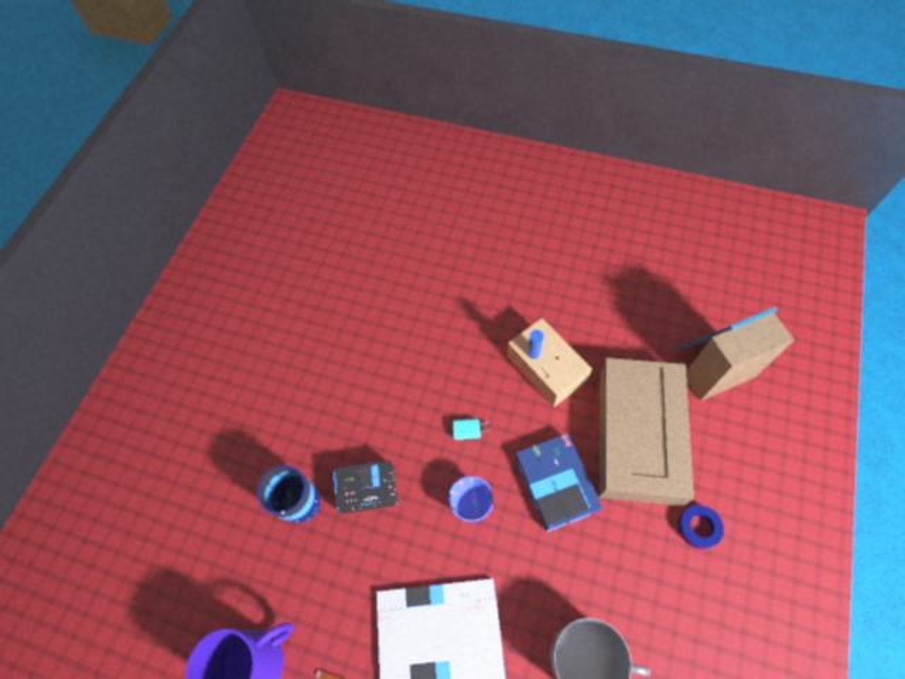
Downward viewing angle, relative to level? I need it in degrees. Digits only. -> 64
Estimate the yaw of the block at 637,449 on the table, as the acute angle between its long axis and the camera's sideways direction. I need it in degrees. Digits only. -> 84
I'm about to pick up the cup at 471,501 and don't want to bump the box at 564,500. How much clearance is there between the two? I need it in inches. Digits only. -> 2.3
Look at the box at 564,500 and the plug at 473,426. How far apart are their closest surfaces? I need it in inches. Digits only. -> 2.0
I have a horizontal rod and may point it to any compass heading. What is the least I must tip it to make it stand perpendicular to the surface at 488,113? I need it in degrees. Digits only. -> 0
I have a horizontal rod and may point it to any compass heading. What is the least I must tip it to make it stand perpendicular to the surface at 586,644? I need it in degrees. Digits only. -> 90
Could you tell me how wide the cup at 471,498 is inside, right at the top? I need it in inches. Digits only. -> 2.3
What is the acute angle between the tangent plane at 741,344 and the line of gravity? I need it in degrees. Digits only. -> 90
